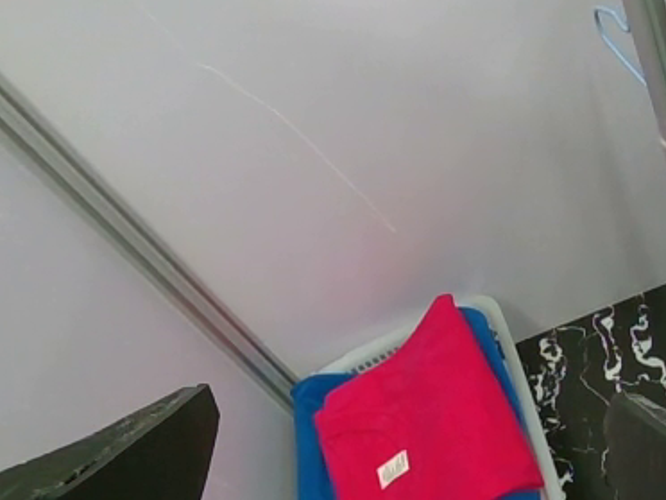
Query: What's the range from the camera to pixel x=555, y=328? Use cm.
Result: 84.5 centimeters
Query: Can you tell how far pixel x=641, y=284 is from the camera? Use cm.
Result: 80.0 centimeters
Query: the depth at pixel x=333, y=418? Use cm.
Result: 78.3 centimeters
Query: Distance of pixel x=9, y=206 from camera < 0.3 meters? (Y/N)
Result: N
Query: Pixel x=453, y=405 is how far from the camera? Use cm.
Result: 65.8 centimeters
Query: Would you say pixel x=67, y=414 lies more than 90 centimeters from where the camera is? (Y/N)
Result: N
